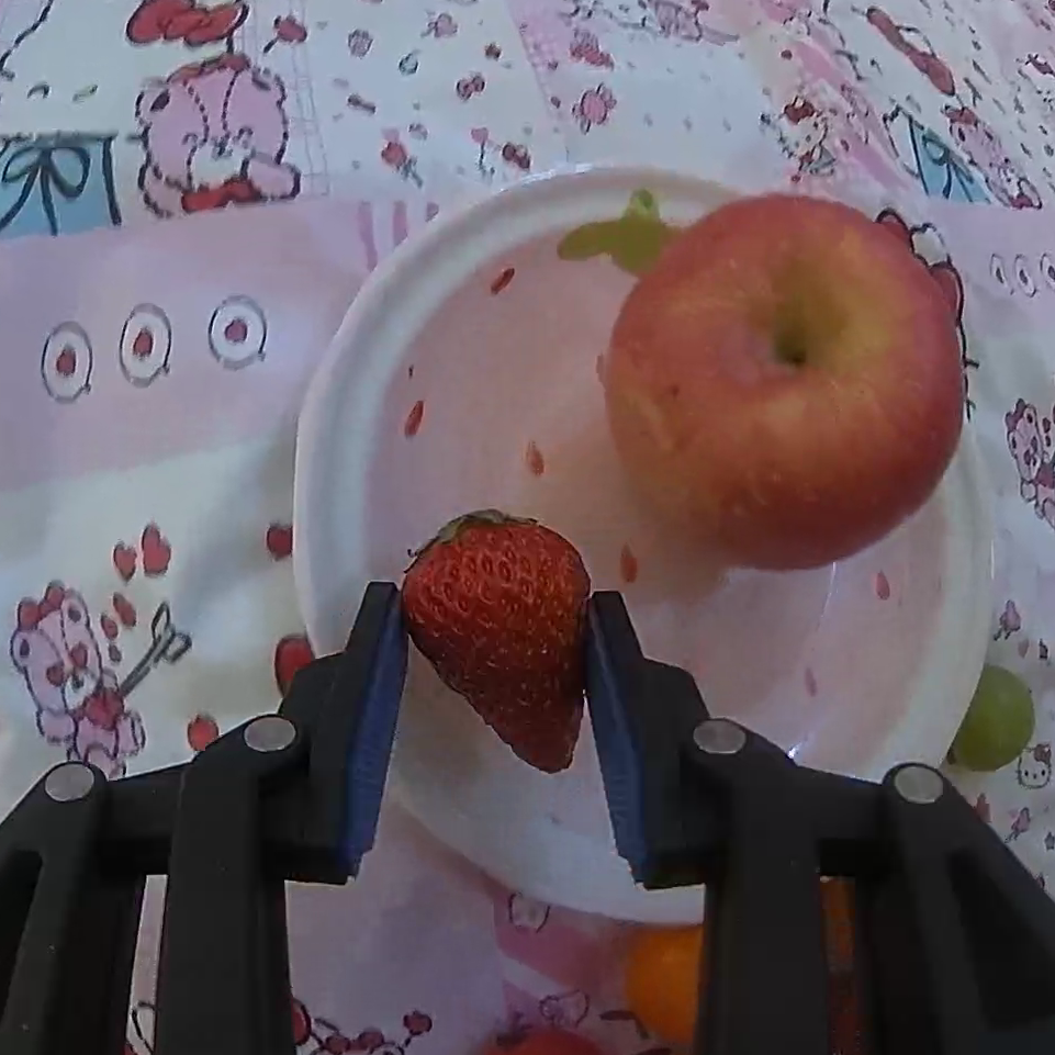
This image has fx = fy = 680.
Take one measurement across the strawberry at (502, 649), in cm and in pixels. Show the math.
Real span: about 3.1 cm
Edge pixels: (458, 694), (584, 567)
Span in the image = sqrt((584 - 458)^2 + (694 - 567)^2) = 179 px
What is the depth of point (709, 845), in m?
0.064
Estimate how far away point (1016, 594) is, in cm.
17.6
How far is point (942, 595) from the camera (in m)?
0.170
